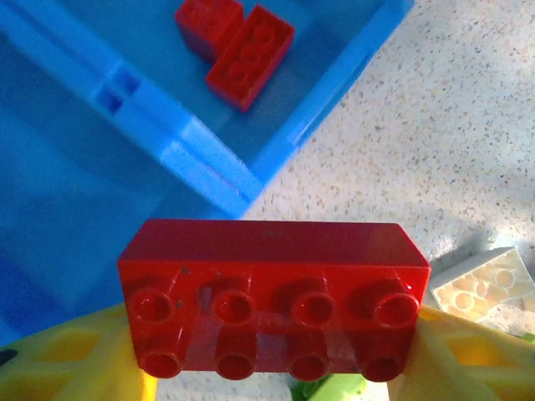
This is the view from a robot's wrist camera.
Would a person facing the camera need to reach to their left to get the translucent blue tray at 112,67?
no
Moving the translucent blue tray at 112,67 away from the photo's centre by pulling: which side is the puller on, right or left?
left
